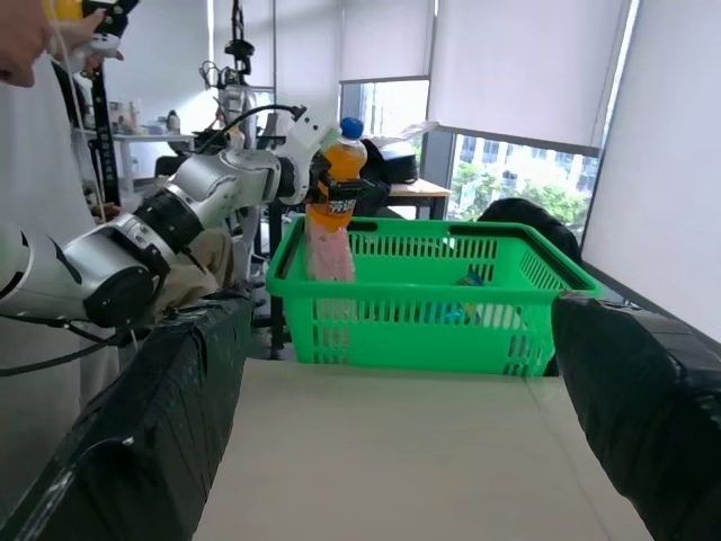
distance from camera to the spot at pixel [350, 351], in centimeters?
57.7 centimeters

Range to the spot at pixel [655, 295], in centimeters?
92.6 centimeters

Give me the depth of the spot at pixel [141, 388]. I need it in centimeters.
6.1 centimeters

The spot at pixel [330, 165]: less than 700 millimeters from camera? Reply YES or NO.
YES

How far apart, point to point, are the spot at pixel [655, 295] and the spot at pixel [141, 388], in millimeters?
1089 millimeters

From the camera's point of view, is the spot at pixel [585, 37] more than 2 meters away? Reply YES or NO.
NO

